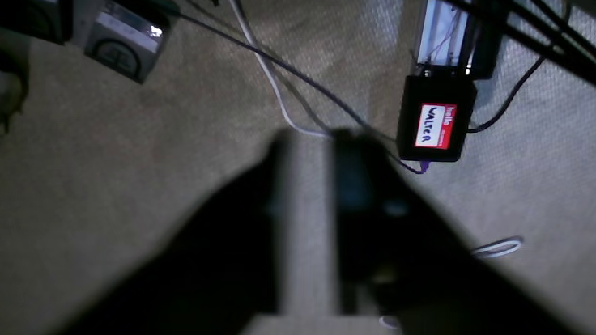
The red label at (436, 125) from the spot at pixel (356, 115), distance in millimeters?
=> Roughly 144 millimetres in a straight line.
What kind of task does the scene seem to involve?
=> Possibly handling cables or electronics
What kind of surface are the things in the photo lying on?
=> A plain greyish-brown surface
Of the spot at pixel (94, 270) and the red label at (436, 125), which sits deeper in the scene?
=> The spot at pixel (94, 270) is more distant.
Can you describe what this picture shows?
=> A dim view of a greyish-brown surface with thin dark and pale cables, a black box with a red and white name sticker at the upper right, dark devices at the upper left, and a blurry dark shape in the foreground.
